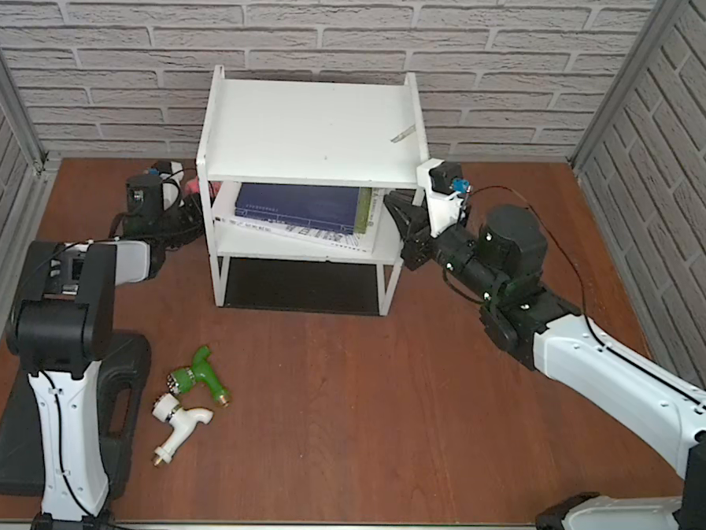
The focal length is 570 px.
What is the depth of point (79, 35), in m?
1.041
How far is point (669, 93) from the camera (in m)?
0.995
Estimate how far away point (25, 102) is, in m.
1.156
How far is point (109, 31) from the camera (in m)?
1.033
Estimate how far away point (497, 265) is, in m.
0.639
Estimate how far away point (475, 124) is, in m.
1.204
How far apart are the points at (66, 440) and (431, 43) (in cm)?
87.5
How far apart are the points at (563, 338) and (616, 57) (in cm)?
72.8
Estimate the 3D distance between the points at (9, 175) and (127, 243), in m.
0.541
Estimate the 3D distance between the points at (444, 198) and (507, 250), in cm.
9.5
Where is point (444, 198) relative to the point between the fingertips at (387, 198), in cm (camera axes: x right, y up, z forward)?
4.3, -0.4, -12.7
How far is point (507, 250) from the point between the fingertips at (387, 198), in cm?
21.3
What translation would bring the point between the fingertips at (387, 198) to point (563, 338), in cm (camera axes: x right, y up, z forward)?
13.7, -14.8, -22.1
